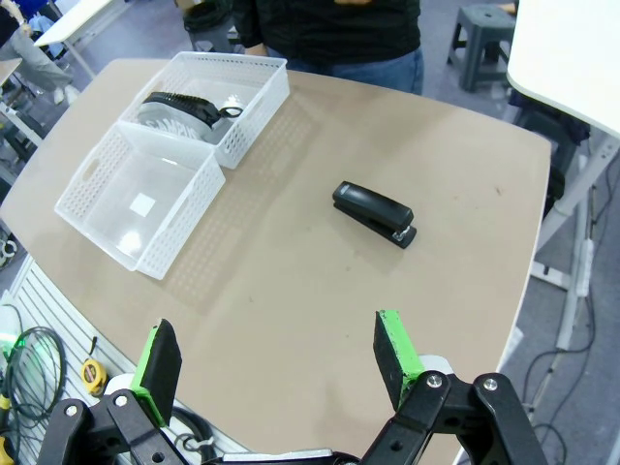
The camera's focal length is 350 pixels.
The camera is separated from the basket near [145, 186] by 590 millimetres.
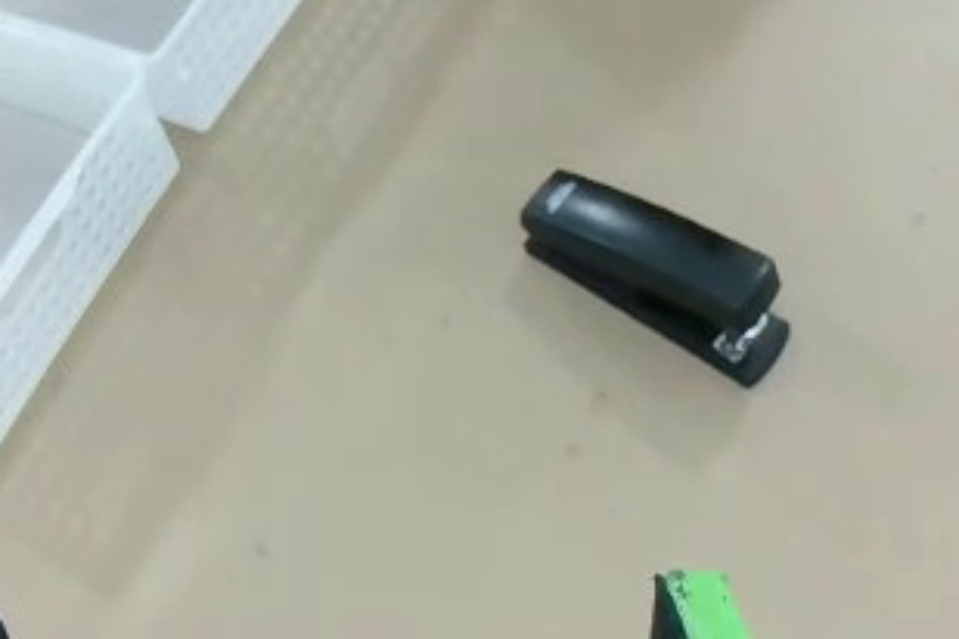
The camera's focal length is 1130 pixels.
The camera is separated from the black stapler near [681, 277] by 420 millimetres.
